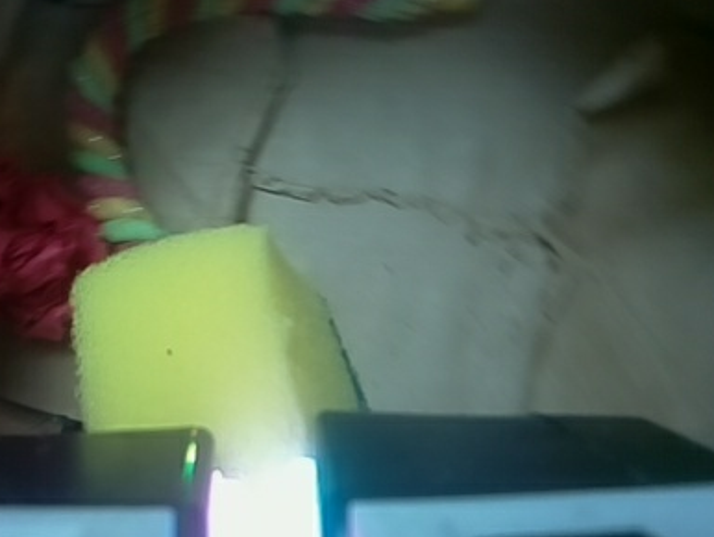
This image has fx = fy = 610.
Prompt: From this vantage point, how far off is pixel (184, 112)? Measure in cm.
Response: 22.5

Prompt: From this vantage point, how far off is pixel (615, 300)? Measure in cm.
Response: 20.9

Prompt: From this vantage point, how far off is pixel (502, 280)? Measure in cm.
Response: 21.1

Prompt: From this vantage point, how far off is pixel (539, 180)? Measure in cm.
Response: 21.8

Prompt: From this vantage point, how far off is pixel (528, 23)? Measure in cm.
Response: 22.6

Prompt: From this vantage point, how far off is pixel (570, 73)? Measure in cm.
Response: 22.5

